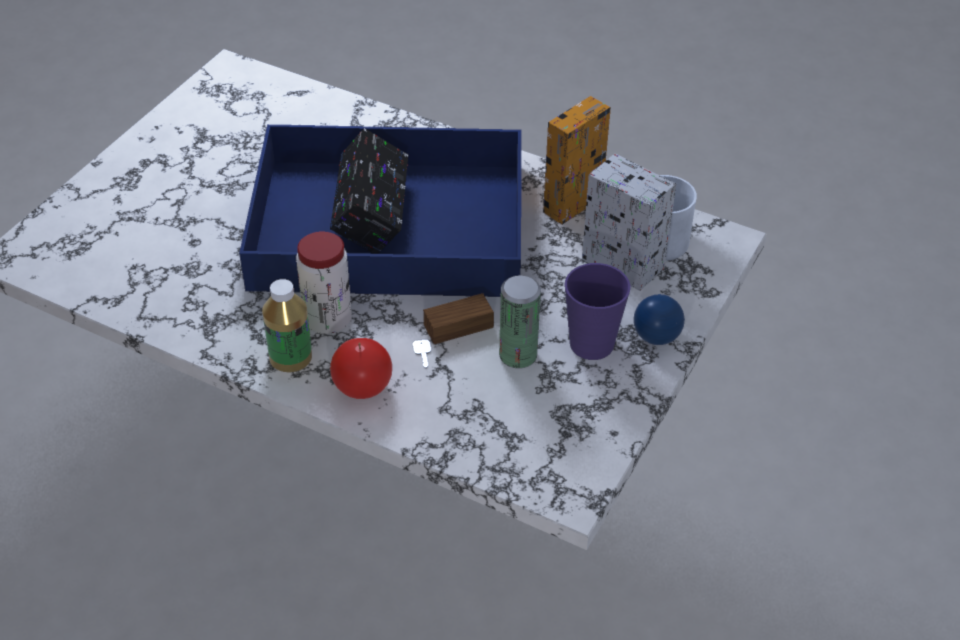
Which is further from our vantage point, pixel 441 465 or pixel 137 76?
pixel 137 76

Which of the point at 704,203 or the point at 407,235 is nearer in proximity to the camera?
the point at 407,235

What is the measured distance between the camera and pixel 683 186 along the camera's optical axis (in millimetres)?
2029

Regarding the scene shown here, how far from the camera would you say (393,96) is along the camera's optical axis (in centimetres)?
356.8

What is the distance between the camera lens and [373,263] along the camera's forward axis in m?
1.939

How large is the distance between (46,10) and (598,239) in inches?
96.02

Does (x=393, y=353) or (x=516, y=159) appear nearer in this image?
(x=393, y=353)

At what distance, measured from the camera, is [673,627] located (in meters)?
2.450

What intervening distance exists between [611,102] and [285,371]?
1.903m

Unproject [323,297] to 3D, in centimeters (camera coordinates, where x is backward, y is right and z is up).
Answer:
(-186.6, -21.5, 3.1)

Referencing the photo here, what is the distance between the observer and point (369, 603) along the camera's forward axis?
2.480 meters

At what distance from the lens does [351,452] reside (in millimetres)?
2727

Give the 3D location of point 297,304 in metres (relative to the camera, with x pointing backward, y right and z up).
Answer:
(-1.812, -0.243, 0.021)

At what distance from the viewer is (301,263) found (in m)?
1.844

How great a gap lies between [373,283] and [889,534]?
3.999ft

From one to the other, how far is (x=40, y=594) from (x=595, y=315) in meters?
1.275

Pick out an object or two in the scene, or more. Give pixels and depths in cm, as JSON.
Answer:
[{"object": "box", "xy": [370, 192], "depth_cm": 200.5}, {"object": "cup", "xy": [595, 322], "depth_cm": 182.7}]

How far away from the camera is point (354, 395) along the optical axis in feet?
5.929
